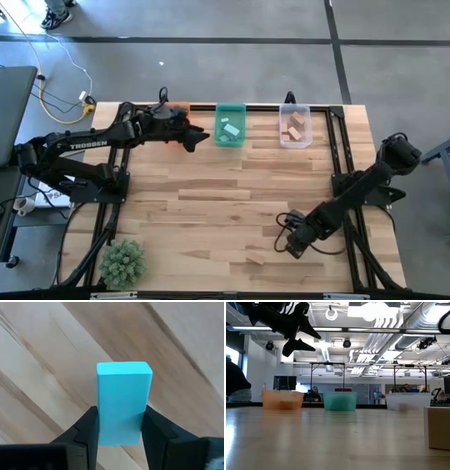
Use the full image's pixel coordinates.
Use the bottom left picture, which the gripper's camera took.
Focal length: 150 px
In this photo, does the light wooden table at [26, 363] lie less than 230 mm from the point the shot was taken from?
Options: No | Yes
Yes
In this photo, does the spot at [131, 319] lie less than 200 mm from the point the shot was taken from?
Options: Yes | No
Yes
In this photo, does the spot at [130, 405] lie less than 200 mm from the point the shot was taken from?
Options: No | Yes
Yes
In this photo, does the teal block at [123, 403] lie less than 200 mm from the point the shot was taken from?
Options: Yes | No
Yes
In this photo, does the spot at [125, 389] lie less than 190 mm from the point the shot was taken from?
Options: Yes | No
Yes
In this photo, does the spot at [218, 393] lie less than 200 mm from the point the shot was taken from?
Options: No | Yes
Yes
